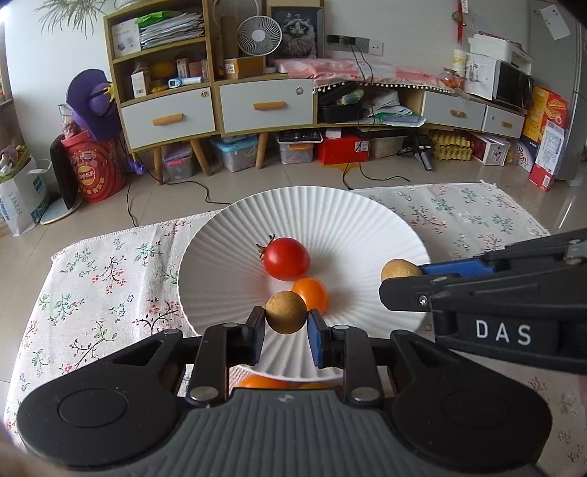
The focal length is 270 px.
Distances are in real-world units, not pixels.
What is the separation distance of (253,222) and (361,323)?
0.493 feet

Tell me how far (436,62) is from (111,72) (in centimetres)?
161.0

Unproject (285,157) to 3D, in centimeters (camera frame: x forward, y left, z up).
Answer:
(116.0, 0.0, 41.5)

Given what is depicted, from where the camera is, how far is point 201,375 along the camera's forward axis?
2.64 inches

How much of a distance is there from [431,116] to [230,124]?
935 millimetres

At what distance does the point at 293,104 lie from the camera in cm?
96.8

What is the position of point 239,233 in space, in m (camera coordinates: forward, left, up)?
(0.270, 0.045, 0.017)

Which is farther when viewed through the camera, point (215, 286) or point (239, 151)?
point (239, 151)

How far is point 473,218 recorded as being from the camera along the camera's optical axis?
0.33m

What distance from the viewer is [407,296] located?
0.12 meters

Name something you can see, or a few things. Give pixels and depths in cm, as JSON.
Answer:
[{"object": "round brown fruit", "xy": [285, 312], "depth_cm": 14.3}, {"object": "small orange fruit", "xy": [312, 292], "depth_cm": 20.7}, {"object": "red tomato", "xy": [286, 258], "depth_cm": 23.3}, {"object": "flowered cloth", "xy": [106, 279], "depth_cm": 26.6}, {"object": "white ribbed plate", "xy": [220, 264], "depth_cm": 24.2}]

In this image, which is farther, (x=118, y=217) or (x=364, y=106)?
(x=364, y=106)

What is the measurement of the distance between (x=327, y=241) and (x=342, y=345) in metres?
0.18

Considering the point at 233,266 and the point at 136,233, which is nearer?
the point at 233,266

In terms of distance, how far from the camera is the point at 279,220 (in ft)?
0.94

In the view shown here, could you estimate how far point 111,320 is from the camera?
0.23 meters

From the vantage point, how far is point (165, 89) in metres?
0.85

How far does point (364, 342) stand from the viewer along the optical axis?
89 mm
